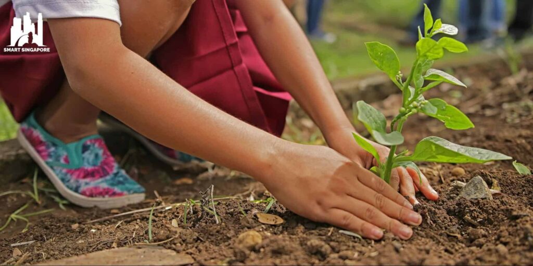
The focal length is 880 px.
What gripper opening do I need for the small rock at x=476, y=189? 30 millimetres.
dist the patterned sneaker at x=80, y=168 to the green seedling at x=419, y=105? 516 millimetres.
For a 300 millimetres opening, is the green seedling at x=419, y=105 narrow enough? Yep.
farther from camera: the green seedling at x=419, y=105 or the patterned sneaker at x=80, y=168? The patterned sneaker.
